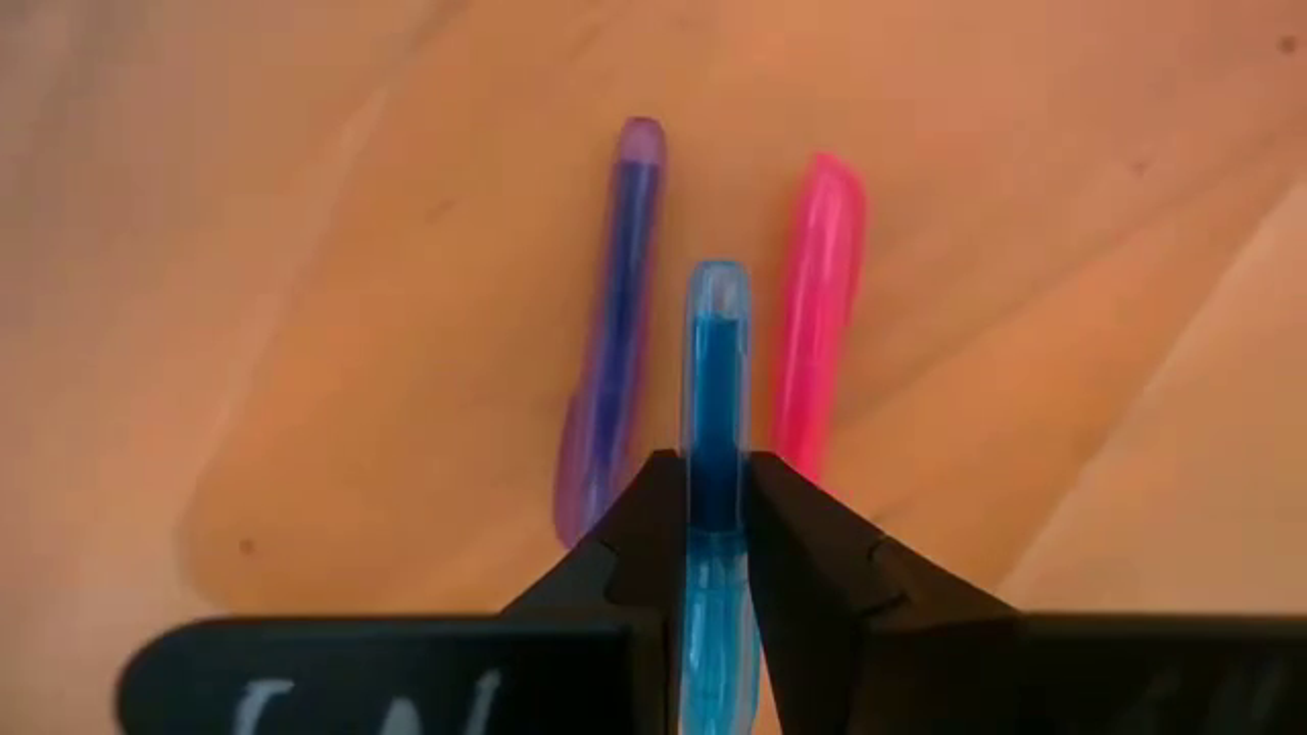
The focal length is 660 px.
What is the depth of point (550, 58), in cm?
13.1
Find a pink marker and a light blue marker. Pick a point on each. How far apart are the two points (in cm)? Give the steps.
Pink marker: at (815, 297), depth ~ 12.8 cm
Light blue marker: at (713, 368), depth ~ 11.3 cm
Gap in the image plane ~ 2.5 cm
Depth gap = 12.8 - 11.3 = 1.5 cm
Distance = sqrt(gap in the image plane**2 + depth gap**2) = sqrt(2.5**2 + 1.5**2) = 2.9 cm
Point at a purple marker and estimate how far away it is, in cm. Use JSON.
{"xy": [615, 307], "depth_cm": 13.3}
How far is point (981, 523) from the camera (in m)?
0.15
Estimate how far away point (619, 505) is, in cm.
8.5
